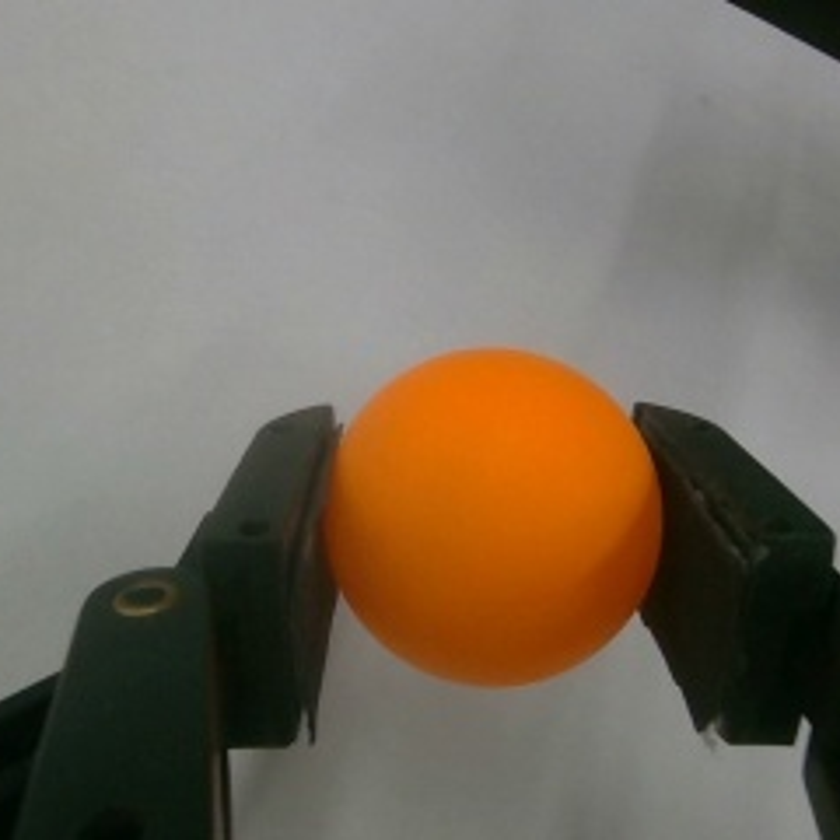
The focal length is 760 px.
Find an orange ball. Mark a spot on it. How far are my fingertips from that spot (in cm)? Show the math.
Where the fingertips would meet: pixel (474, 470), depth ≈ 11.4 cm
Orange ball: pixel (495, 498), depth ≈ 6.6 cm
Forward = object depth - fingertip depth = 6.6 - 11.4 = -4.8 cm
Right of the fingertips ≈ -0.2 cm
Down from the fingertips ≈ -0.1 cm
Straight-line distance = sqrt(forward^2 + right^2 + down^2) = sqrt((-4.8)^2 + (-0.2)^2 + (-0.1)^2) = 4.8 cm
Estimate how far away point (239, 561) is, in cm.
6.9
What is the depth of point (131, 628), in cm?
6.3
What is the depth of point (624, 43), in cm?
28.2
